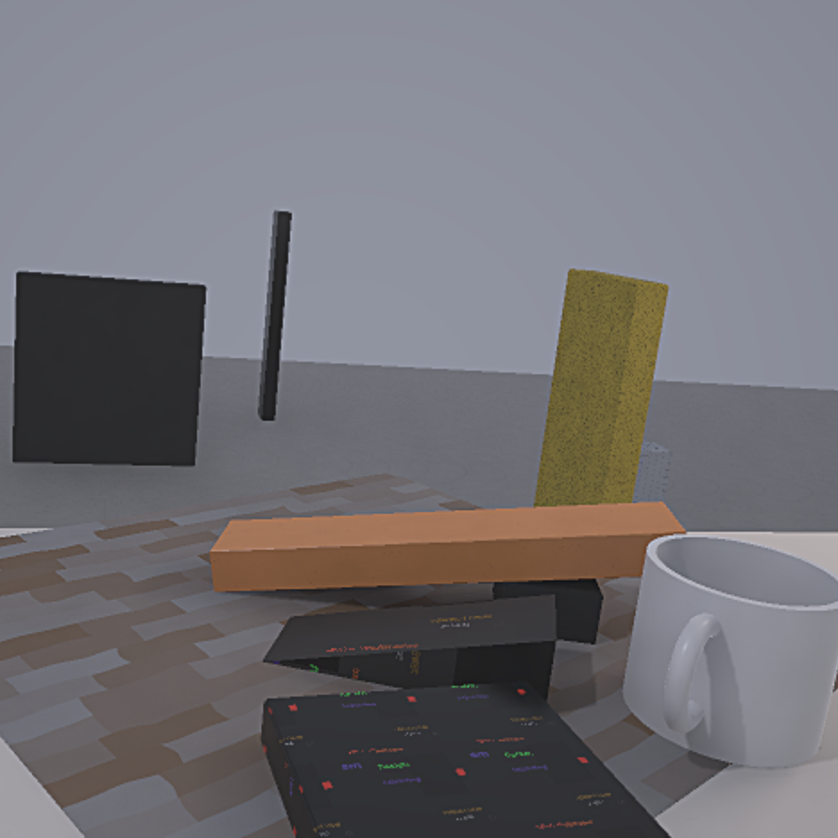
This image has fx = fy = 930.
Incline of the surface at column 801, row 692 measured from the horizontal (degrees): 90
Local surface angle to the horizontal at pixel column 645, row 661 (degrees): 90
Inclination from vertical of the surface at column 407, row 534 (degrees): 80
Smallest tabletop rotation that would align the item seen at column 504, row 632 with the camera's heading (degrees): 84
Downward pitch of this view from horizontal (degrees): 13
